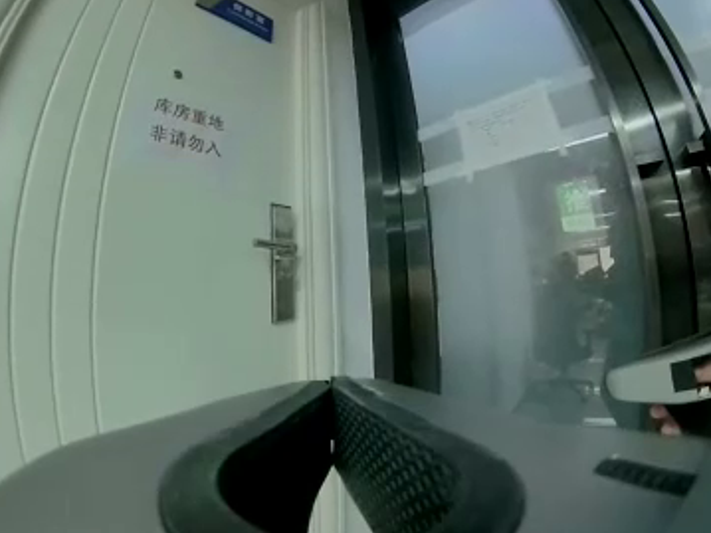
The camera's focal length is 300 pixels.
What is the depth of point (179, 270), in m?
0.636
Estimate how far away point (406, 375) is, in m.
0.973
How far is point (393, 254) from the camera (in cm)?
102.8
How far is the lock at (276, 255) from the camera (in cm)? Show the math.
True span ≈ 33.2 cm
Edge pixels: (271, 203), (283, 321)
Span in the image = sqrt((283 - 271)^2 + (321 - 203)^2) = 119 px
Depth = focal length * true span / span in the image = 300 * 33.2 / 119 = 83.7 cm
